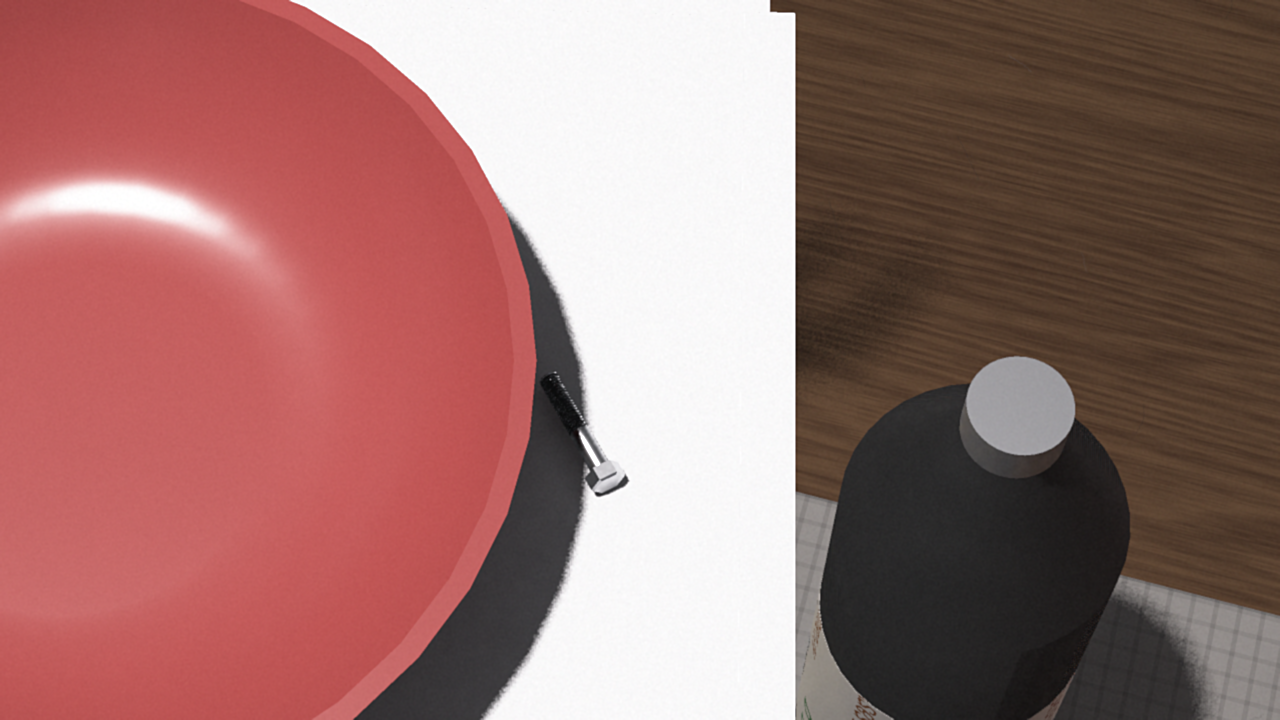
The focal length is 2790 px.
[INFO] deeper object, the bottle at <967, 556> vs the bolt at <582, 436>: the bottle
[INFO] closer to viewer the spot at pixel <868, 718> vs the spot at pixel <1148, 354>: the spot at pixel <868, 718>
[INFO] camera depth of the spot at pixel <916, 386>: 83.4 in
[INFO] lens-to-spot at pixel <421, 590> distance: 14.4 in
[INFO] depth of the spot at pixel <708, 498>: 15.5 in
[INFO] depth of the spot at pixel <798, 599>: 42.5 in
[INFO] sensor-to-spot at pixel <1128, 310> distance: 84.6 in
